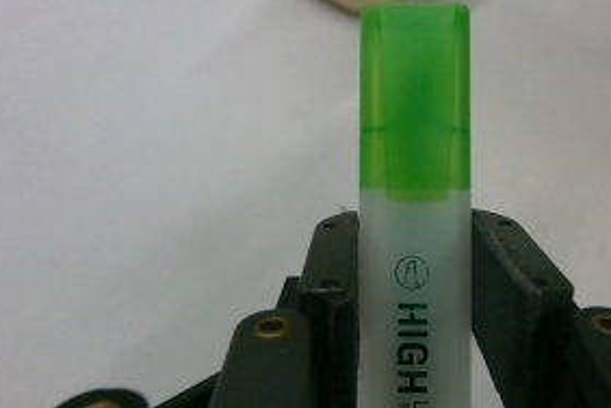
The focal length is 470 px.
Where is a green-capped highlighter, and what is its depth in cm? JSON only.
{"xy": [414, 168], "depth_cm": 8.4}
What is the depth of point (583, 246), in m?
0.201
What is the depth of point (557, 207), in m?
0.211
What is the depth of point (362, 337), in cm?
9.0
